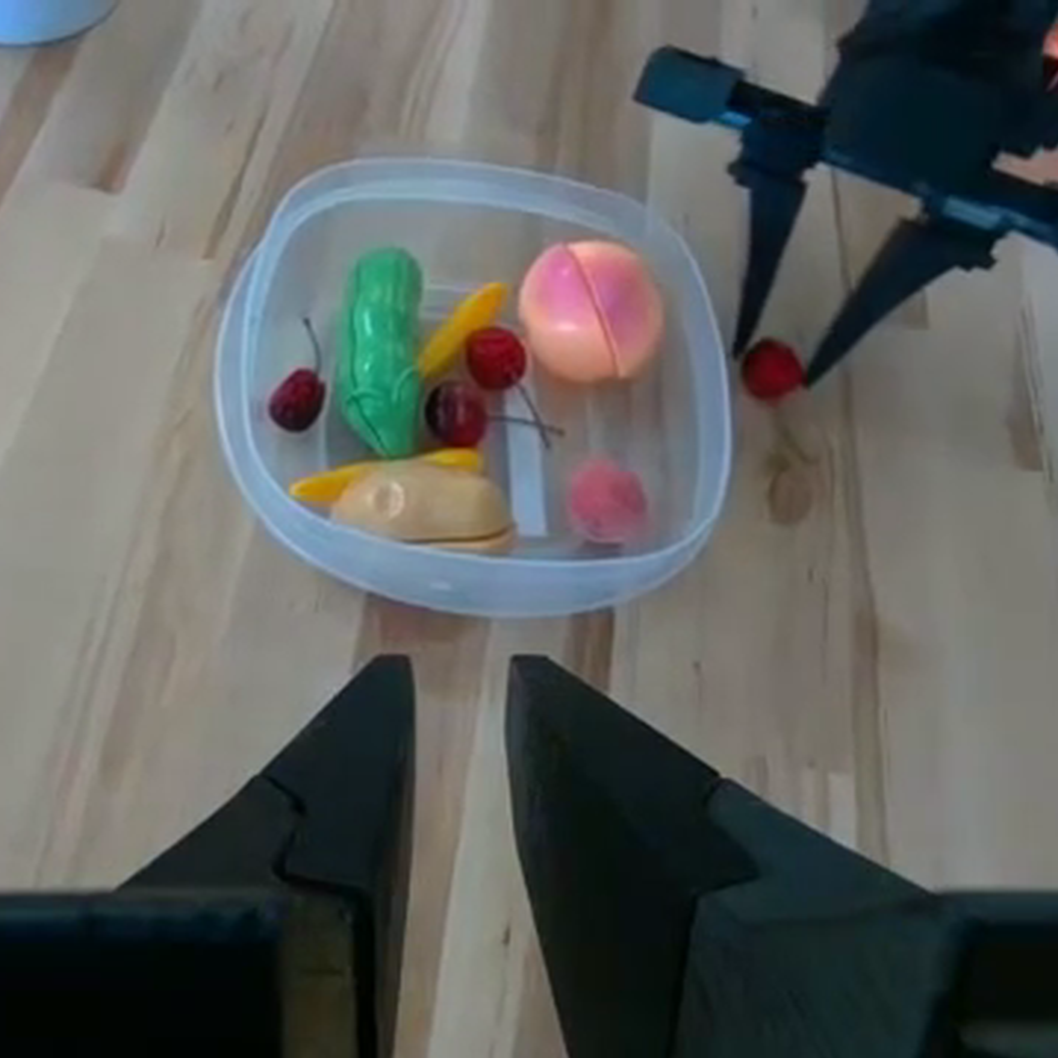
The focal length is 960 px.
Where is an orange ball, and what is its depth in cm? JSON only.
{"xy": [590, 290], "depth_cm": 33.9}
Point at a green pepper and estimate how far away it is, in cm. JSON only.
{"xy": [378, 384], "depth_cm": 32.8}
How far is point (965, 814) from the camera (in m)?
0.32
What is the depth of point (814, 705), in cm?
33.0
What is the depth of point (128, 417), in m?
0.35
